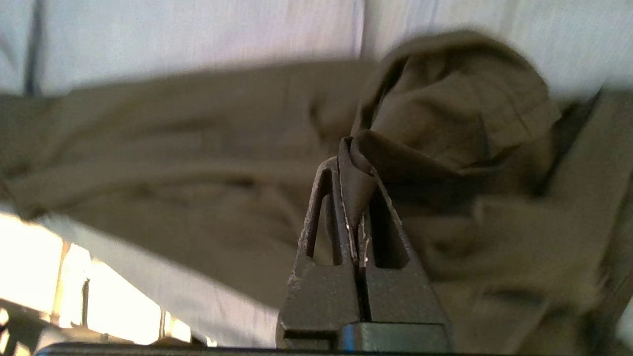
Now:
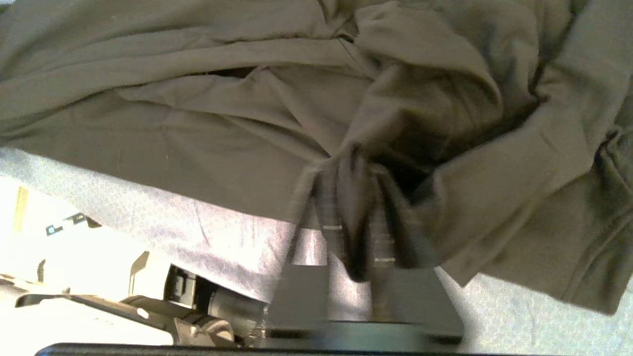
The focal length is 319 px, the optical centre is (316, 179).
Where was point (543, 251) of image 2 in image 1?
out of view
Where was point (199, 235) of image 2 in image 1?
[217, 311]
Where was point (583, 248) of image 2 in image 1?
out of view
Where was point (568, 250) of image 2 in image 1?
out of view
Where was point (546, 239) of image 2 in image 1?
out of view
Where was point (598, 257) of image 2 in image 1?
out of view
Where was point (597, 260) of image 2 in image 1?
out of view
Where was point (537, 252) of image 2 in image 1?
out of view
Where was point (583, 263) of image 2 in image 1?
out of view
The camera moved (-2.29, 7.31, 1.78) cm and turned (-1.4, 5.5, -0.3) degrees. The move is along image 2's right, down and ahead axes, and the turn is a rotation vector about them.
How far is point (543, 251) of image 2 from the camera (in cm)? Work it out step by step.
Match in image 1: out of view, so can't triangulate
Depth: about 16.5 cm
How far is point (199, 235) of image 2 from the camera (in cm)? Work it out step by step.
Match in image 1: (217, 311)
Lens distortion: small
Without the rotation = (217, 311) rotated by (1.4, -5.5, 0.3) degrees = (183, 306)
Parallax in y = 306 - 235 = 71 px
Pixels from centre = 306 - 179 = 127 px
Depth = (focal length * move down - pixels from centre * move ahead) / parallax = (319 * 7.31 - 127 * 1.78) / 71 = (2331.89 - 226.06) / 71 = 2105.83 / 71 = 29.7 cm
